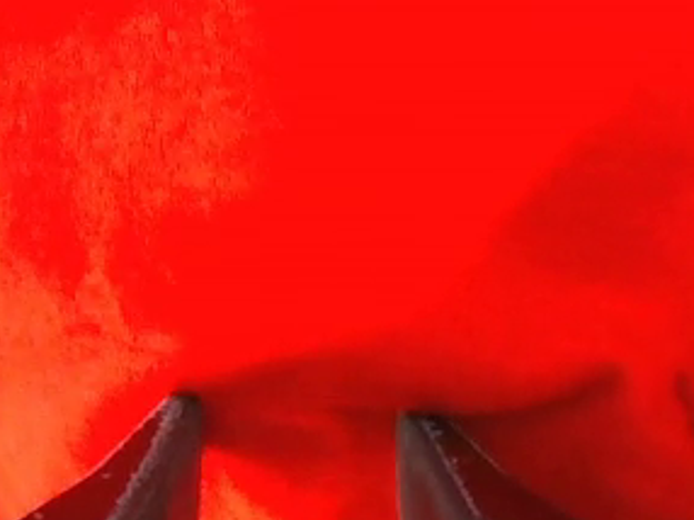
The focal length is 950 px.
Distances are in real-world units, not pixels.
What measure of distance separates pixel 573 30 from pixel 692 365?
48 millimetres

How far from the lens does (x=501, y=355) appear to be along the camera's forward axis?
0.435 ft

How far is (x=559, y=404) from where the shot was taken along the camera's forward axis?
13.4 centimetres

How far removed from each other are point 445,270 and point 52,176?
6.1 cm

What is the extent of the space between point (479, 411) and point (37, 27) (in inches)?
3.38

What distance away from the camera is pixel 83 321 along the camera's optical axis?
0.146m

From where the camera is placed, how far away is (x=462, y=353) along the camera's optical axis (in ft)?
0.439

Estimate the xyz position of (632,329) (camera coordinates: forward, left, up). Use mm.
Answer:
(130, -39, -9)

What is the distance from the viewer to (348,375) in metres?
0.140

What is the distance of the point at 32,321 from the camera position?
148mm

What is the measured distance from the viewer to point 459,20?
128 millimetres

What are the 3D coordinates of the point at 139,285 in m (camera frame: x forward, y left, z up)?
(0.142, 0.031, -0.004)

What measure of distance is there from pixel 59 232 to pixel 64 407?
0.028 m

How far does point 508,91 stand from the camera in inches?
5.03

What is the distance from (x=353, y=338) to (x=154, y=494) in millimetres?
43

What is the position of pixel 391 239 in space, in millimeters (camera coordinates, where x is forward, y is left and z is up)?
(132, -6, 3)

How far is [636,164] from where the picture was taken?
128 millimetres
